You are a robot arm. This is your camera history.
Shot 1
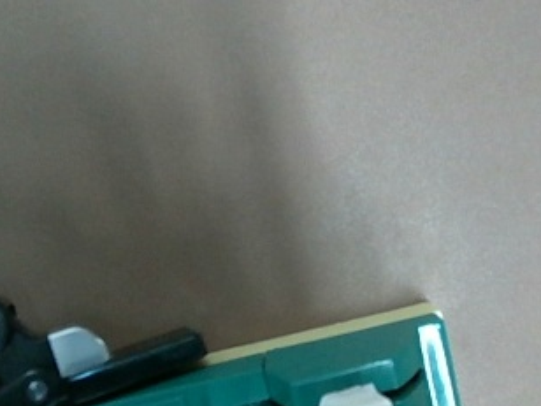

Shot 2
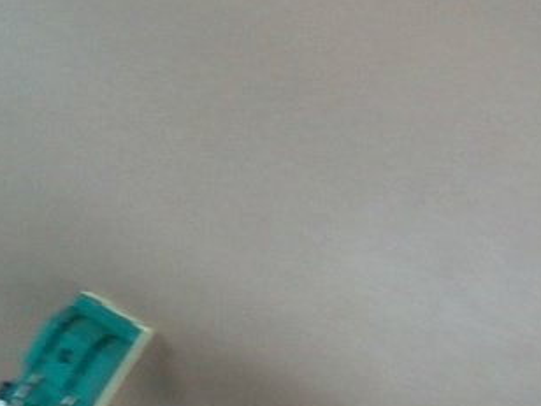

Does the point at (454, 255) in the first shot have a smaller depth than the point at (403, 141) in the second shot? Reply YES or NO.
YES.

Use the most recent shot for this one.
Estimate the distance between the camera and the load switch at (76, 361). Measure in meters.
0.383 m.

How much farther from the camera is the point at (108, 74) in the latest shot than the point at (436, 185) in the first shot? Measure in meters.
0.247 m.

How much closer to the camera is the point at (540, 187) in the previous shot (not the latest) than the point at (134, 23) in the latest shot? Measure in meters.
0.251 m.

